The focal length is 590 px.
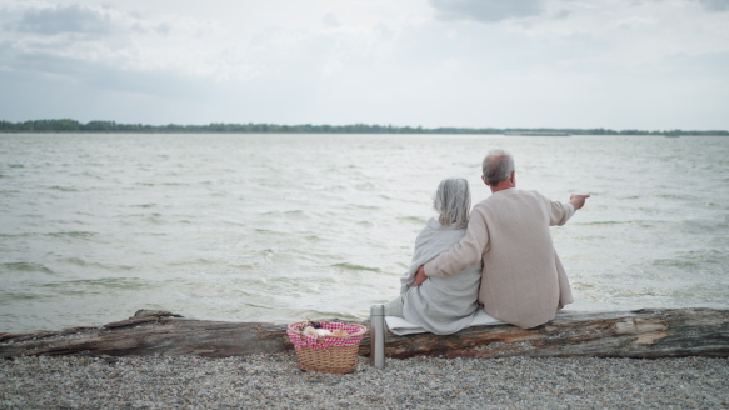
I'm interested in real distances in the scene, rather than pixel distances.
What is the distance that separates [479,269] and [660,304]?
5404mm

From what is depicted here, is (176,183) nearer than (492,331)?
No

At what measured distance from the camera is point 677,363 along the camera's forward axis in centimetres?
492

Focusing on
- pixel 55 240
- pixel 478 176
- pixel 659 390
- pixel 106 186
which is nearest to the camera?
pixel 659 390

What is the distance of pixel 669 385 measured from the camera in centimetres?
441

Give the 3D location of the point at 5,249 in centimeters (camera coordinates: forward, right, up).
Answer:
(1250, -757, -94)

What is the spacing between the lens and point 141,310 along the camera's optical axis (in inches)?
227

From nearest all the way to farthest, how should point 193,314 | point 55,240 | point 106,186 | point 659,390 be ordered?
point 659,390
point 193,314
point 55,240
point 106,186

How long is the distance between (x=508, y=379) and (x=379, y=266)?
6995mm

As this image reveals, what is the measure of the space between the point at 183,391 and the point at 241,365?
0.66m

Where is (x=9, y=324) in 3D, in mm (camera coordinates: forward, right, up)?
(7973, -4780, -1608)

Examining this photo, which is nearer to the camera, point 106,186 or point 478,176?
point 106,186

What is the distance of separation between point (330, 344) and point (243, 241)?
9504 millimetres

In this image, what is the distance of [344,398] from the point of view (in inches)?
167

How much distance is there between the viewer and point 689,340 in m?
5.03

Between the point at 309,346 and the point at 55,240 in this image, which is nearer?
the point at 309,346

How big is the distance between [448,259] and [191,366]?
7.42 ft

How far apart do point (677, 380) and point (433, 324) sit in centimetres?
190

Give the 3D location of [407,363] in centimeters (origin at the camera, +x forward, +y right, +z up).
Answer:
(495, 36, -133)

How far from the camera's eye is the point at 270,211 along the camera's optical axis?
19415mm

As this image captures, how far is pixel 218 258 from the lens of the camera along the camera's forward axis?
39.2 ft

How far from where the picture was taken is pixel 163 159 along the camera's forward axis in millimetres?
52878

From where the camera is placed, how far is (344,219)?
18.3 m
